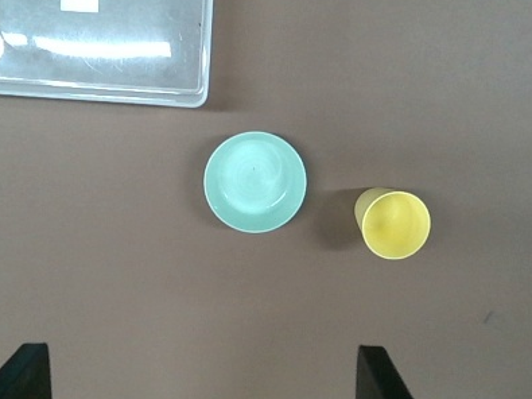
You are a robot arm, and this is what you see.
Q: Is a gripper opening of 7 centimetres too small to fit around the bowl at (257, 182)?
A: Yes.
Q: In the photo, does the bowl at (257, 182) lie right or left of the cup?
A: Left.
